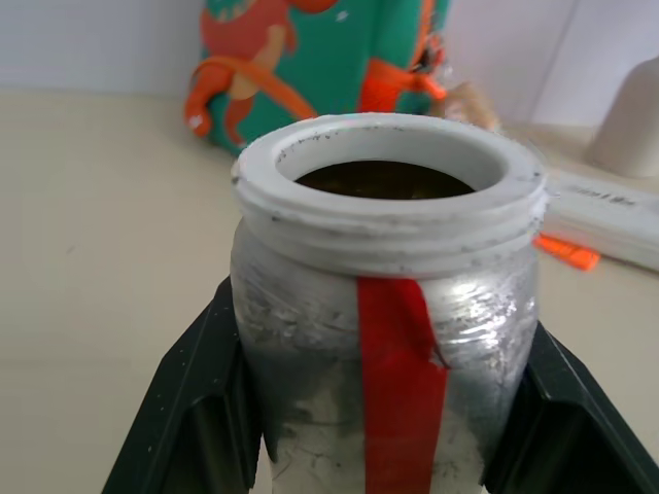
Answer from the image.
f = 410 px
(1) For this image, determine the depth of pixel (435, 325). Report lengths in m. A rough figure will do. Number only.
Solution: 0.05
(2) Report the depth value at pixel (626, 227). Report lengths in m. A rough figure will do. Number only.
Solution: 0.30
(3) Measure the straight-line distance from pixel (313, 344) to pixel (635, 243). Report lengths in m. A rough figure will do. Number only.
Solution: 0.33
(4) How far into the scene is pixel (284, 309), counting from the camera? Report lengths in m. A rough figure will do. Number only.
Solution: 0.06
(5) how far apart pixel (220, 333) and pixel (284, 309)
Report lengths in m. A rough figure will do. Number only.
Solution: 0.02
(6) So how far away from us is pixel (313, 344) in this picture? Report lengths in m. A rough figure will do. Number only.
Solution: 0.06
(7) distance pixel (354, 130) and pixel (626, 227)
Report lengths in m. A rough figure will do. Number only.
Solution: 0.32
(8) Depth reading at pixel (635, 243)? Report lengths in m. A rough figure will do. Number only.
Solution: 0.30
